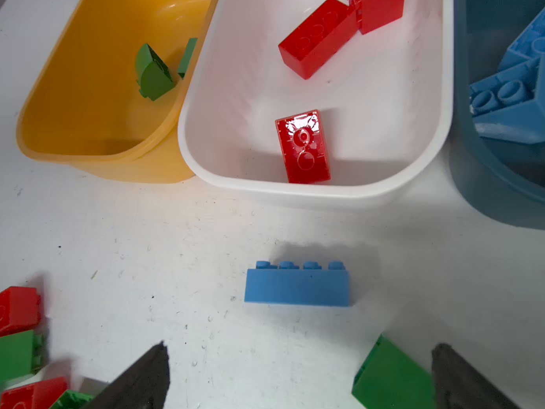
Which answer, right or left, is the true side of the gripper where the green lego @ (9,361) sits in the camera view?
Answer: left
Could a small rightward step, from the camera's view, help line the gripper up with the green lego @ (9,361)?
Answer: no
